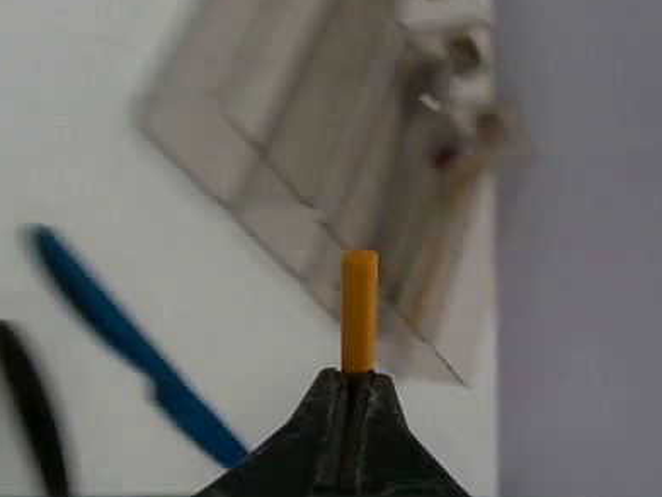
### What depth would a depth sensor at the camera report for the point at column 570, row 359?
28.8 inches

### Is the point at column 266, row 160 more than 12 inches from where the picture was taken?
yes

### From the camera, how far is the point at column 378, row 162?
19.6 inches

### Camera-to-point at column 342, row 480 range?
3.3 inches

### Please verify whether the lens is less than 20 inches from the point at column 218, row 68.
yes

